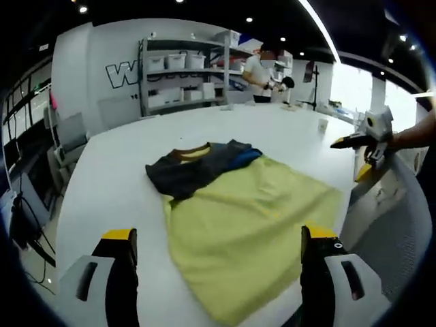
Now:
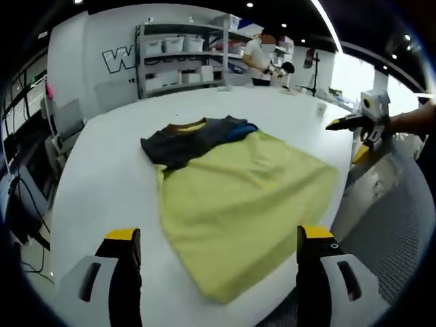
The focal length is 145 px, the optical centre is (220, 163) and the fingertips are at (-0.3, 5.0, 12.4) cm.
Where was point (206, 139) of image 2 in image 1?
[212, 168]
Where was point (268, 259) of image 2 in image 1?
[274, 287]
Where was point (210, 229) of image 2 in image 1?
[219, 260]
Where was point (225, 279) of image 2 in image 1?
[234, 306]
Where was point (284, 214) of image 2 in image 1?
[289, 243]
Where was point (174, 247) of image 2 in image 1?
[184, 277]
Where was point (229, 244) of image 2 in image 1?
[237, 274]
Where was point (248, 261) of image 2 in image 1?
[255, 290]
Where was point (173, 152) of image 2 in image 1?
[179, 182]
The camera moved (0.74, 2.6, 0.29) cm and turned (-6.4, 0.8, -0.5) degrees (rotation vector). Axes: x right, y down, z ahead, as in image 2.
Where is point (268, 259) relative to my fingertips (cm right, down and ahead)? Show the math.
In image 1: (274, 287)
Lens distortion: too large to triangulate
Depth ≈ 13.2 cm
Right of the camera ≈ 5.5 cm
Down from the camera ≈ 11.0 cm
From the fingertips = (right, down, depth) − fingertips = (5.5, 11.0, 13.2) − (-0.3, 5.0, 12.4) = (5.8, 6.0, 0.8) cm
Between the fingers? no
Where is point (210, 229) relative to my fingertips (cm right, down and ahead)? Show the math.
In image 1: (219, 260)
Lens distortion: too large to triangulate
Depth ≈ 17.2 cm
Right of the camera ≈ -1.3 cm
Down from the camera ≈ 8.5 cm
From the fingertips = (right, down, depth) − fingertips = (-1.3, 8.5, 17.2) − (-0.3, 5.0, 12.4) = (-1.0, 3.5, 4.8) cm
Between the fingers? no
